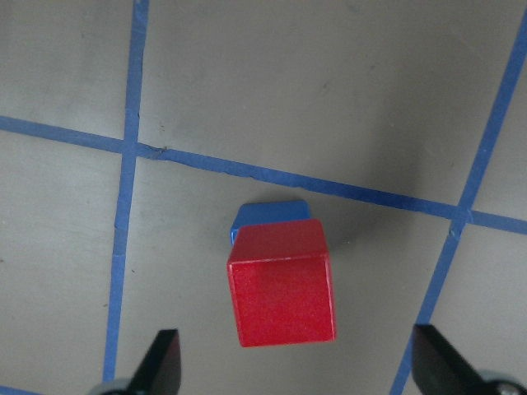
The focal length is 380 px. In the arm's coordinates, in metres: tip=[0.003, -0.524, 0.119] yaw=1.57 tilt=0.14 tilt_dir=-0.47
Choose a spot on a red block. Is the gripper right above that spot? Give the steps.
Red block: pixel (278, 269)
Where the gripper would land: (293, 308)
Gap right in the picture: about -0.007 m
Gap up in the picture: about 0.020 m
Picture right, in the arm's axes = (cos(yaw), sin(yaw)) = (cos(1.57), sin(1.57)) = (0.001, 1.000)
Picture up, in the arm's axes = (-sin(yaw), cos(yaw)) = (-1.000, 0.001)
Move = gap right * picture right + gap up * picture up = -0.007 * (0.001, 1.000) + 0.020 * (-1.000, 0.001) = (-0.020, -0.007) m
New position = tip + move = (0.003, -0.524) + (-0.020, -0.007) = (-0.017, -0.531) m
Length of the move = sqrt((-0.020)^2 + (-0.007)^2) = 0.021 m
Lined up (within 0.02 m)? 0.021 >= 0.02, so no
